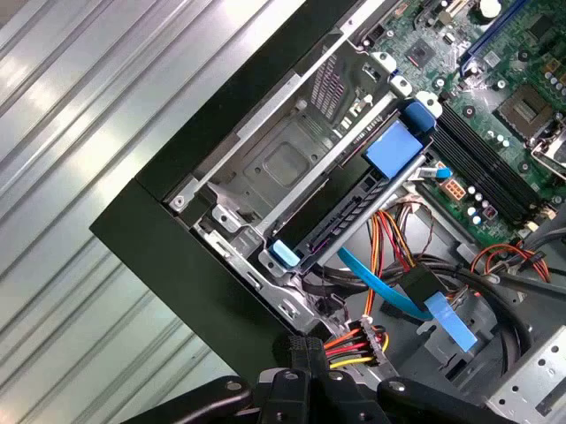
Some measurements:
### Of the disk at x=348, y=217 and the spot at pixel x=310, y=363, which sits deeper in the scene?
The disk at x=348, y=217 is further away.

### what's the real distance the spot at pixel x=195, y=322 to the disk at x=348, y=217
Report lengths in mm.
Straight line: 101 mm.

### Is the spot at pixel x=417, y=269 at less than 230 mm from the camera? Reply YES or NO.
YES.

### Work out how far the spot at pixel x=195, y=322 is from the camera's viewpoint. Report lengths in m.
Roughly 0.177 m from the viewpoint.

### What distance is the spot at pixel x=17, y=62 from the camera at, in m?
0.346 m or so.

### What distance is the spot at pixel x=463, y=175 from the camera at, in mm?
About 324 mm.

